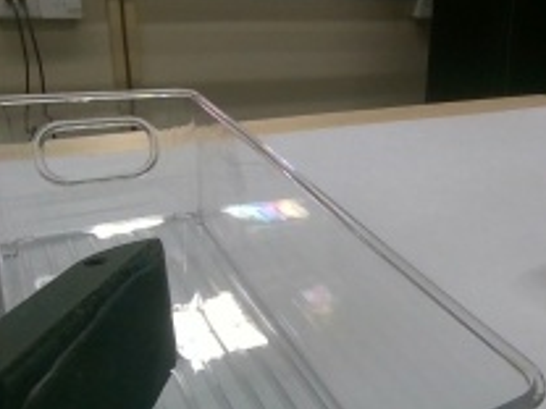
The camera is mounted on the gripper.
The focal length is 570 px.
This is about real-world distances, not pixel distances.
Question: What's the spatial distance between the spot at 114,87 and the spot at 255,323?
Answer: ~5 feet

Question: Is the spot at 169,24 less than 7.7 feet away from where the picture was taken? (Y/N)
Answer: Y

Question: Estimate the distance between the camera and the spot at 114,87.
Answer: ~5 feet

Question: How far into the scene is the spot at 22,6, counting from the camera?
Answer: ~5 feet

